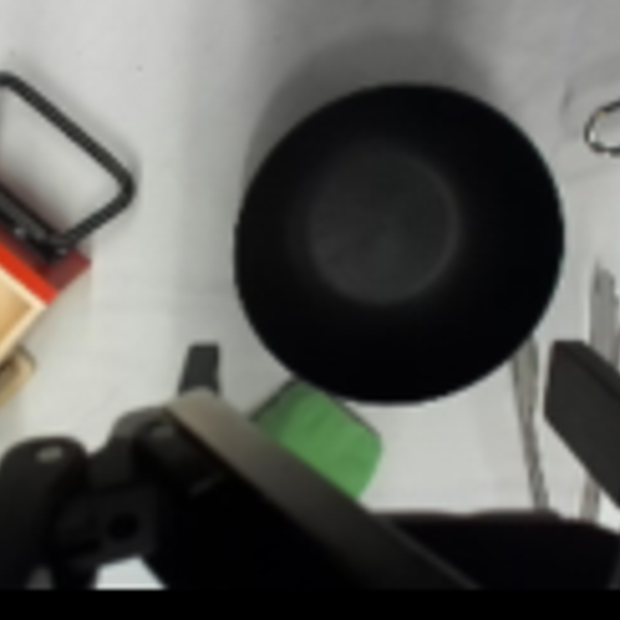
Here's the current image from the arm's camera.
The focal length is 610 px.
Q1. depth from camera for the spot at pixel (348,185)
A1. 38.3 cm.

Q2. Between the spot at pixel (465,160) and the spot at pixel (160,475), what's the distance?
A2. 31.3 cm.

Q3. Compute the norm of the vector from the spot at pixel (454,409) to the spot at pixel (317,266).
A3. 14.1 cm.

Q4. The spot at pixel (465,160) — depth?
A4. 36.8 cm.

